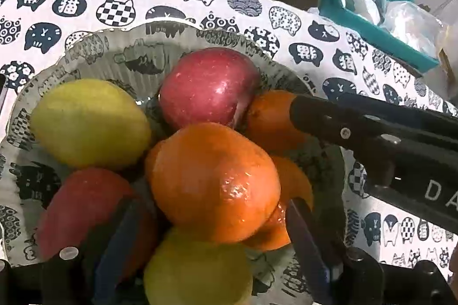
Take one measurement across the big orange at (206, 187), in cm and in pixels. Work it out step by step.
True span ≈ 5.0 cm
Endpoints: (180, 228), (242, 135)
Span in the image = √((242 - 180)² + (228 - 135)²) = 112 px
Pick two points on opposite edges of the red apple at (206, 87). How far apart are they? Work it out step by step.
True span ≈ 7.4 cm
Endpoints: (159, 88), (259, 87)
Span in the image = √((259 - 159)² + (88 - 87)²) = 100 px
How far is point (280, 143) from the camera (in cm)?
18.8
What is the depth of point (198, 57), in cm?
18.3
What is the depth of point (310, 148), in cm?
20.3
